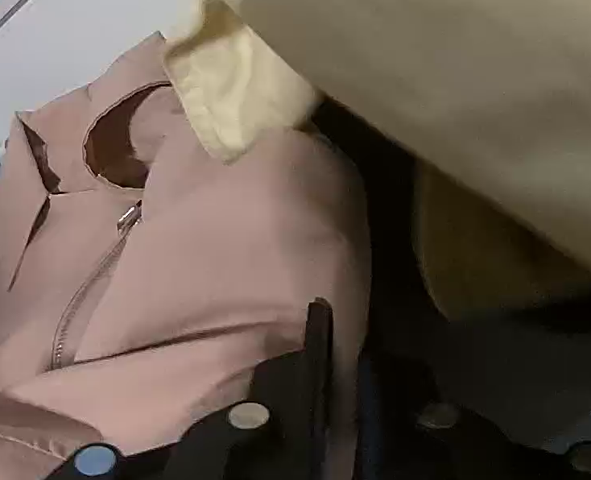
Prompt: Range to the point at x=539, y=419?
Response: 5.5 inches

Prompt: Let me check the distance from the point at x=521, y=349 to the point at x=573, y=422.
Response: 1.3 inches

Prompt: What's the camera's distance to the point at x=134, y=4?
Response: 11.7 inches

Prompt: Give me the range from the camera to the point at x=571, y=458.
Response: 2.5 inches

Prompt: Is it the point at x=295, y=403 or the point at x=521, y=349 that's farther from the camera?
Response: the point at x=521, y=349

